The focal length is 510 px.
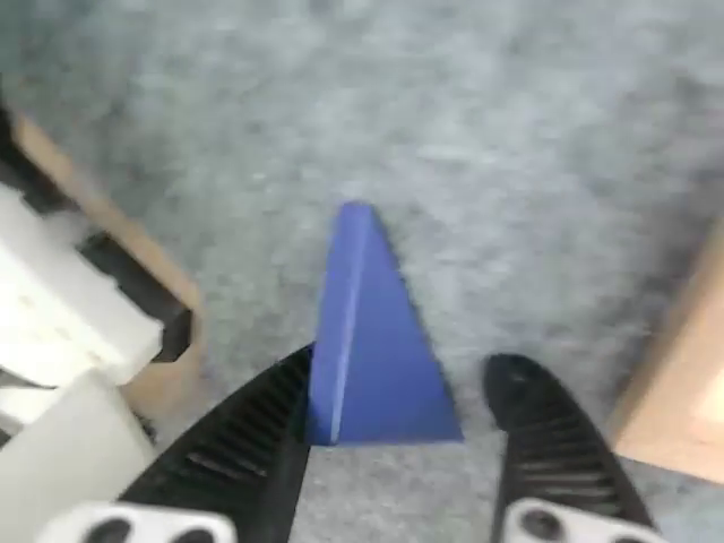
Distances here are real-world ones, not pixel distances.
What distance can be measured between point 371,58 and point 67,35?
2.26 inches

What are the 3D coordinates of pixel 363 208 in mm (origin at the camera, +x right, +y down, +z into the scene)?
(1, -11, 97)

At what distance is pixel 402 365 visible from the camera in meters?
0.10

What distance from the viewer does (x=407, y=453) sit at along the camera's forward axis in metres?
0.13

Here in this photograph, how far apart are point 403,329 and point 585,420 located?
0.120 feet

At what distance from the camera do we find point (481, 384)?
116mm

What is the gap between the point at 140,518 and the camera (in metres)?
0.07

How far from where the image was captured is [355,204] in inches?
3.84

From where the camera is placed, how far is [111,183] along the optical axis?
11.0cm

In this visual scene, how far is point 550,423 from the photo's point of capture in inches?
3.65

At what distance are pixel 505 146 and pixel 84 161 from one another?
0.09m

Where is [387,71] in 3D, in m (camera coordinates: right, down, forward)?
(0.005, -0.033, 0.087)

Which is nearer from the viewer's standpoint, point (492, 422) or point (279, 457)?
point (279, 457)

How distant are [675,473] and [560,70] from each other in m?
0.10

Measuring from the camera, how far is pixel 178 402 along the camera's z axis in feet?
0.46

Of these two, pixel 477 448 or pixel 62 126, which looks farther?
pixel 477 448

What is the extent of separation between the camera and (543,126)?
0.282ft

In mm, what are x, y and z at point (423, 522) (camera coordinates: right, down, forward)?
(19, 72, 145)

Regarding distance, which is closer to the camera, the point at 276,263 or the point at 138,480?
the point at 138,480

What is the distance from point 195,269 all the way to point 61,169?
0.117ft

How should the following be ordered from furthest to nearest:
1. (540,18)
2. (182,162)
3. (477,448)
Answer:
(477,448)
(182,162)
(540,18)

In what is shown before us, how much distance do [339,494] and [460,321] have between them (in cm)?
7.0

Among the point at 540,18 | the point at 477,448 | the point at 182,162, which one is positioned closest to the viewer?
the point at 540,18
